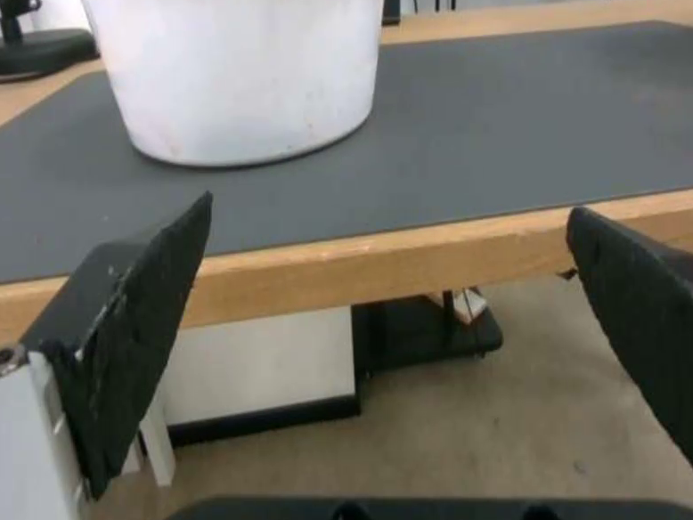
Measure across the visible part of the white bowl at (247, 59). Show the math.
Actual size: about 18.7 cm
Endpoints: (107, 73), (378, 47)
Size in the image = sqrt((378 - 107)^2 + (73 - 47)^2) = 272 px
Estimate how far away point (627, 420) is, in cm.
110.4
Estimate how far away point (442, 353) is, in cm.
124.1
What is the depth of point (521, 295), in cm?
149.4
